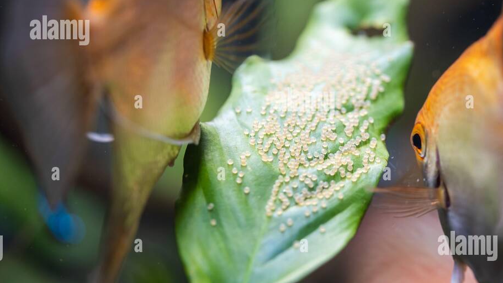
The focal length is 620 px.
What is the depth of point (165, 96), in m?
0.130
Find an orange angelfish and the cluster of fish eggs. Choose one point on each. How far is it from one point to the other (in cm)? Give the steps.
Orange angelfish: at (486, 159), depth ≈ 12.6 cm
Cluster of fish eggs: at (313, 134), depth ≈ 14.7 cm
Offset across the image ≈ 3.5 cm
Depth offset = 14.7 − 12.6 = 2.1 cm
Straight-line distance = √(offset across the image² + depth offset²) = √(3.5² + 2.1²) = 4.1 cm
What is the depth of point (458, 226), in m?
0.131
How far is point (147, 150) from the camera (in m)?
0.130
